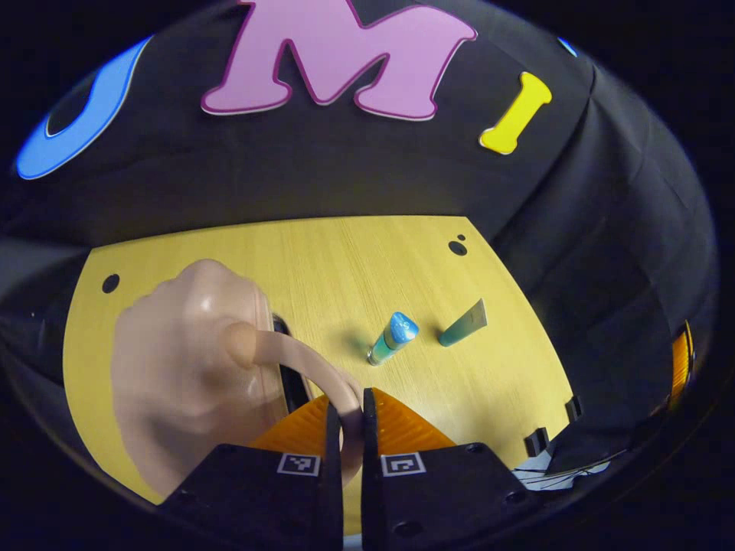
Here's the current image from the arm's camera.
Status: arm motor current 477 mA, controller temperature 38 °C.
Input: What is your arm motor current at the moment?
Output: 477 mA
Input: Would you say the spot at pixel [319, 171] lies more than 20 centimeters from where the camera is? (yes/no)
Output: yes
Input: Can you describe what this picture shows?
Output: My gripper is holding the pinkish-beige strap of a bag on a light wooden table, with two small teal items standing nearby and big colourful letters on a black cloth behind.
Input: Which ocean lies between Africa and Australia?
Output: The Indian Ocean
Input: What's the as-the-crow-flies distance from the spot at pixel [321, 331] to the teal squeeze tube at [463, 324]? A rough figure will do. Tell me briefly.
Output: Estimated: 23 centimeters.
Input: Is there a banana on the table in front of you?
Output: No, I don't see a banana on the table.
Input: which one is more distant the spot at pixel [484, 265] or the teal squeeze tube at [463, 324]
Tell me briefly.
Output: The spot at pixel [484, 265], by depth.
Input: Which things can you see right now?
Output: I can see a pinkish-beige bag with a strap, two small teal items, a wooden table, a black cloth, colourful letters and my gripper's jaws.
